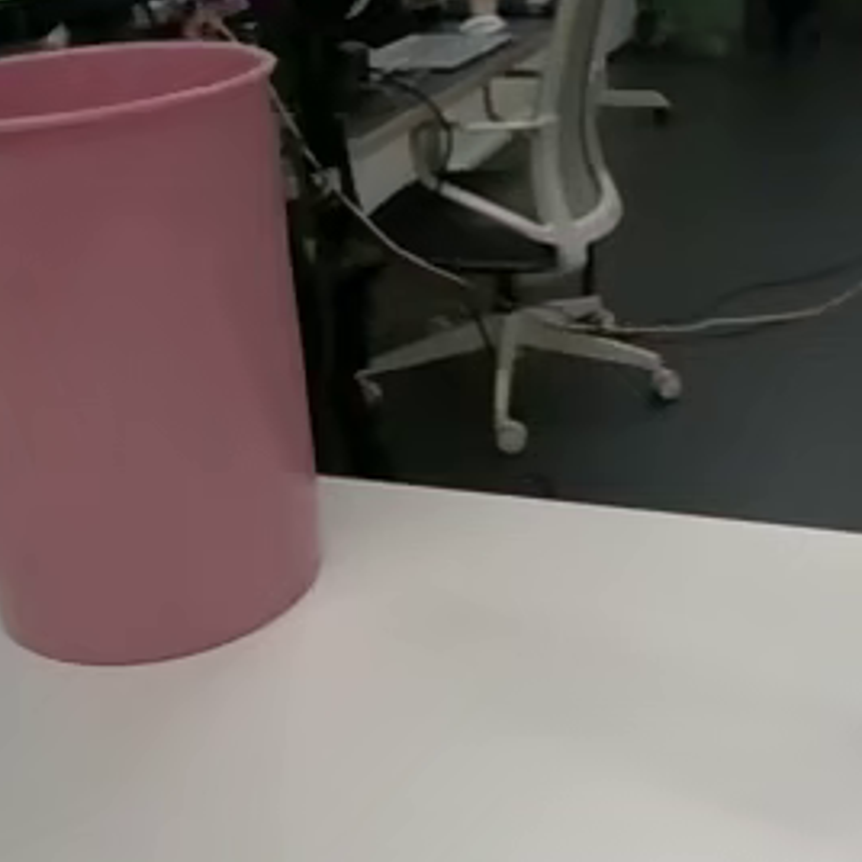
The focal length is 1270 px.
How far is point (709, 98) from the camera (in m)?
5.38
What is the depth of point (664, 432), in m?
2.57
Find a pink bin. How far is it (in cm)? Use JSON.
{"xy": [104, 326], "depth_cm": 44.8}
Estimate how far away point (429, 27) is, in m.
2.84
